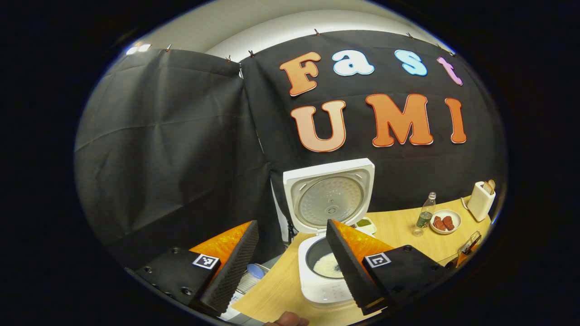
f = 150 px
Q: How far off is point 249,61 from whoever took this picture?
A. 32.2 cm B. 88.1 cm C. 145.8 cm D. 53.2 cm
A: B. 88.1 cm
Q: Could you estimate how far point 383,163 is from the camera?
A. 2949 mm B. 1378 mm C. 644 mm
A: C. 644 mm
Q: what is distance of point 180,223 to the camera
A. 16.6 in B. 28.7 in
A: A. 16.6 in
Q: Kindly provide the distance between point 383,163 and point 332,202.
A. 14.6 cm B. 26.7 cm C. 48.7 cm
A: C. 48.7 cm
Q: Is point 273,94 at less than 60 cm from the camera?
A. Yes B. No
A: B. No
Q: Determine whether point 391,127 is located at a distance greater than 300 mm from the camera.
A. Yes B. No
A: A. Yes
